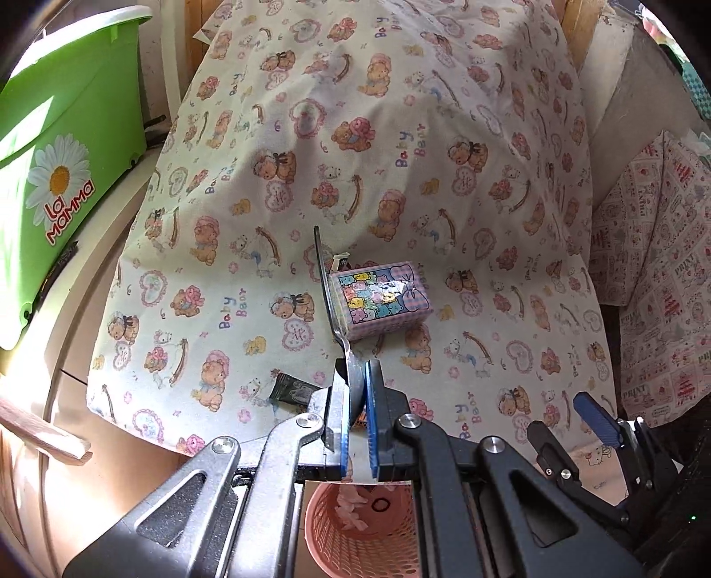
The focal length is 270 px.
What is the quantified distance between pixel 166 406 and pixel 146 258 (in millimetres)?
142

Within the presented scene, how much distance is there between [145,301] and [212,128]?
189 mm

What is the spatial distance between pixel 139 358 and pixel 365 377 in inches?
7.95

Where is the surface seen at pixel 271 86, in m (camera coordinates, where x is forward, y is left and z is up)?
(0.192, 0.077, 0.197)

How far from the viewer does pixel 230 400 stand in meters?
0.179

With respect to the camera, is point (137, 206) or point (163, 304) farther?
point (137, 206)

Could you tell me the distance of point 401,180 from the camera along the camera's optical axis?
0.690ft

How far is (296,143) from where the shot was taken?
19.3 centimetres

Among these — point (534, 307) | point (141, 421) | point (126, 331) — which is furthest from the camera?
point (534, 307)

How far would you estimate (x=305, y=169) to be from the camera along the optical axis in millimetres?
212

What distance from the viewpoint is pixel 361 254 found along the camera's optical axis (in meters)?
0.248

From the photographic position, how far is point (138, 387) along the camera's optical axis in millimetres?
165

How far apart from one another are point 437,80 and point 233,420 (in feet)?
1.015

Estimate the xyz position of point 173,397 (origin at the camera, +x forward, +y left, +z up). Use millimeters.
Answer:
(169, 141, -79)

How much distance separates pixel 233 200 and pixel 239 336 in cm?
11.5

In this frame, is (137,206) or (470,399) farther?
(137,206)

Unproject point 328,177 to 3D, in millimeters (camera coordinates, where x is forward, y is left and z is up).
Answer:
(218, 22, 102)

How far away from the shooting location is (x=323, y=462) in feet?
0.219

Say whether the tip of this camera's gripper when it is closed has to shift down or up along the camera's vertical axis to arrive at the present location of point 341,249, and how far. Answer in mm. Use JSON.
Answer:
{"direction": "up", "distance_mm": 77}

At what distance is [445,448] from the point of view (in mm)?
66

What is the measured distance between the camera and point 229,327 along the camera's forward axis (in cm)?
21.1

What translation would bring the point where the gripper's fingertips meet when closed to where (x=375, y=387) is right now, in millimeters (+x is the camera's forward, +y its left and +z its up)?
(-31, -8, 0)

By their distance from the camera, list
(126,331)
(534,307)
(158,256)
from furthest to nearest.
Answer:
(534,307) → (158,256) → (126,331)

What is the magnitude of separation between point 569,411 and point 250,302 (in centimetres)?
33.4

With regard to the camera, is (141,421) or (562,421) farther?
(562,421)

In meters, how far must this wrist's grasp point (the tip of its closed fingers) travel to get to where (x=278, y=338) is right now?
0.102

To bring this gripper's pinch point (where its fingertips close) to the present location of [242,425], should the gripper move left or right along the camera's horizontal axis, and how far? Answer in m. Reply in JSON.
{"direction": "left", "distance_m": 0.080}
